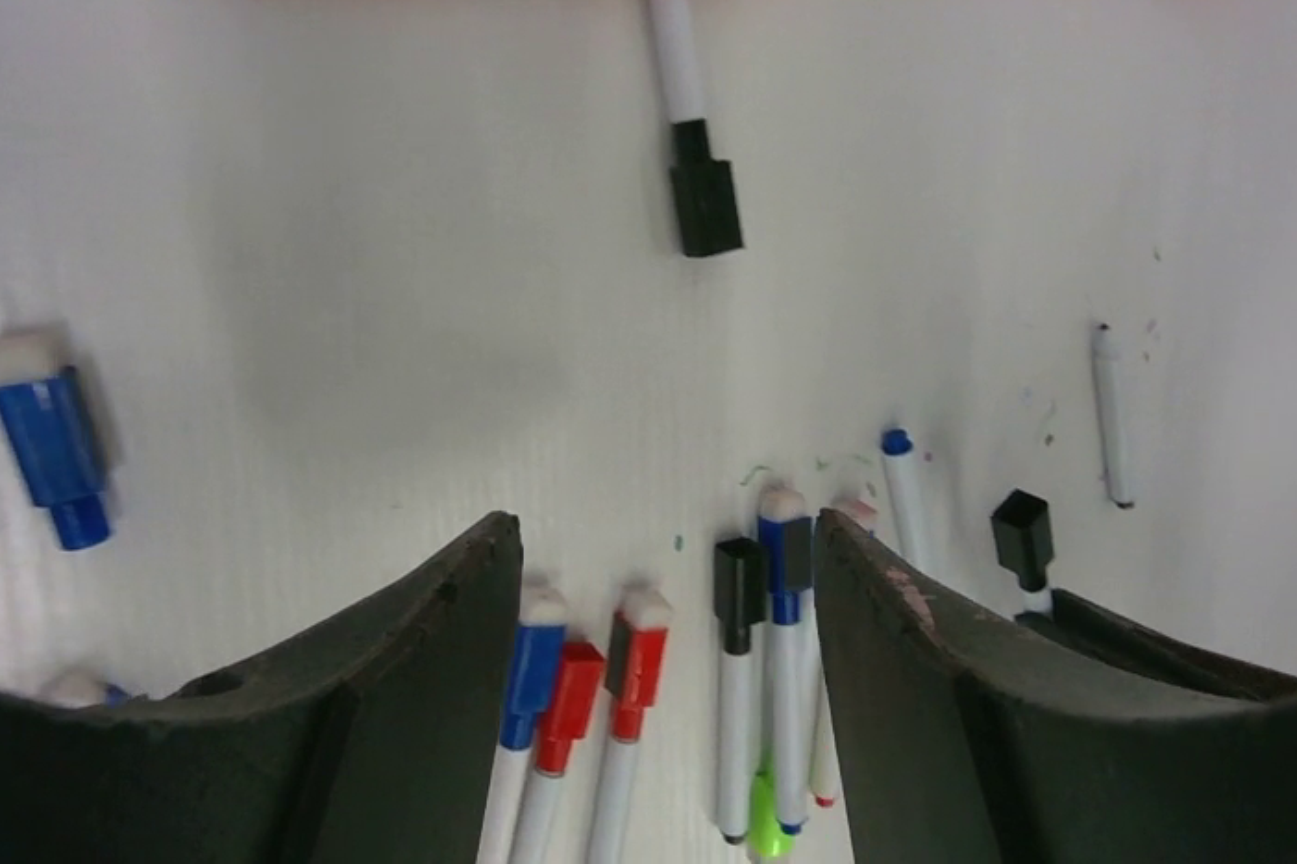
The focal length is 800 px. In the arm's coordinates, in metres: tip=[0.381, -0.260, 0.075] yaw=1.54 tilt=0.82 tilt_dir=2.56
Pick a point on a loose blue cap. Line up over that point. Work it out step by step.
Loose blue cap: pixel (50, 448)
Spot straight below the gripper: (544, 450)
Offset right in the image ~ -0.098 m
Offset up in the image ~ 0.016 m
Image right, in the arm's axes = (cos(yaw), sin(yaw)) = (cos(1.54), sin(1.54)) = (0.031, 1.000)
Image up, in the arm's axes = (-sin(yaw), cos(yaw)) = (-1.000, 0.031)
Move = offset right * image right + offset up * image up = -0.098 * (0.031, 1.000) + 0.016 * (-1.000, 0.031) = (-0.019, -0.098) m
New position = tip + move = (0.381, -0.260) + (-0.019, -0.098) = (0.362, -0.358) m
Distance to move = sqrt((-0.019)**2 + (-0.098)**2) = 0.100 m
Lined up before the move (within 0.02 m)? 0.100 >= 0.02, so no
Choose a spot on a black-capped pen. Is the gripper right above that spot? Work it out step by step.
Black-capped pen: pixel (705, 198)
Spot straight below the gripper: (544, 450)
Offset right in the image ~ 0.039 m
Offset up in the image ~ 0.062 m
Image right, in the arm's axes = (cos(yaw), sin(yaw)) = (cos(1.54), sin(1.54)) = (0.031, 1.000)
Image up, in the arm's axes = (-sin(yaw), cos(yaw)) = (-1.000, 0.031)
Move = offset right * image right + offset up * image up = 0.039 * (0.031, 1.000) + 0.062 * (-1.000, 0.031) = (-0.061, 0.041) m
New position = tip + move = (0.381, -0.260) + (-0.061, 0.041) = (0.320, -0.219) m
Distance to move = sqrt((-0.061)**2 + 0.041**2) = 0.073 m
Lined up (within 0.02 m)? 0.073 >= 0.02, so no
